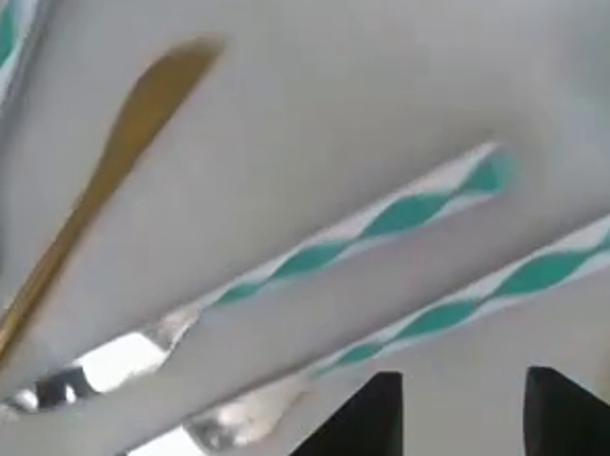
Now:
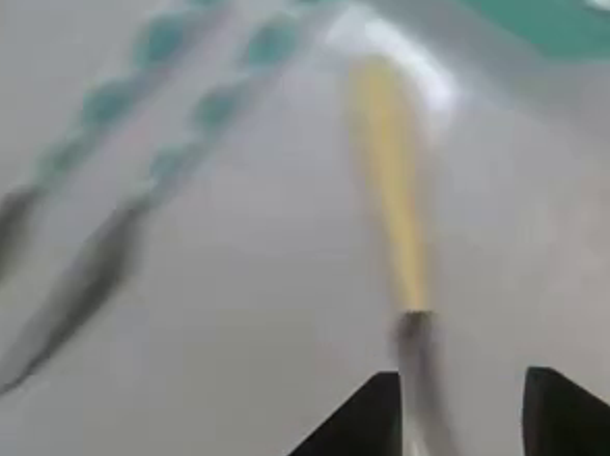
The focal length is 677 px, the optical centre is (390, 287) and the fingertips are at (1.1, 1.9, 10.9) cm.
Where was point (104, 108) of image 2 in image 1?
[301, 263]
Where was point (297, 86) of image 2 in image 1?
[551, 325]
